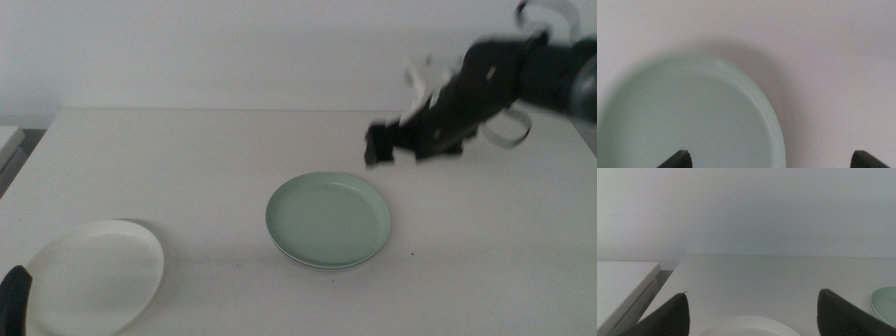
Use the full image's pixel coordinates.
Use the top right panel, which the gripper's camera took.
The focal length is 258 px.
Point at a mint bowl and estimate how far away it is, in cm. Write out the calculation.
Location: (688, 131)
Endpoints: (597, 129), (780, 129)
Apparent size = 780 − 597 = 183 px
True size ≈ 18.3 cm
Distance = focal length × true size ÷ apparent size = 258 × 18.3 ÷ 183 = 25.8 cm
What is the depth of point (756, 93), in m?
0.243
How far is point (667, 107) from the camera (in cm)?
26.0
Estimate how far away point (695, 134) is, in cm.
25.3
